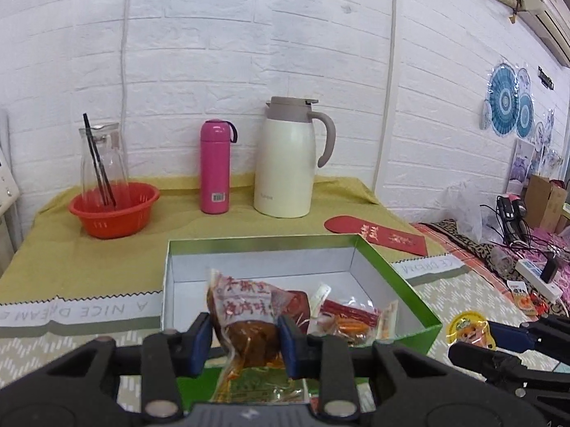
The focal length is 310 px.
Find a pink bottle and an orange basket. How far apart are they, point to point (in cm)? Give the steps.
Pink bottle: pixel (216, 135), depth ~ 58.4 cm
Orange basket: pixel (116, 224), depth ~ 50.3 cm
Gap across the image ~ 25.0 cm
Depth gap = 58.4 - 50.3 = 8.1 cm
Straight-line distance = sqrt(gap across the image**2 + depth gap**2) = sqrt(25.0**2 + 8.1**2) = 26.3 cm
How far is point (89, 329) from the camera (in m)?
0.323
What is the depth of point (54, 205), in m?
0.593
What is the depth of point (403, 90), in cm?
70.7
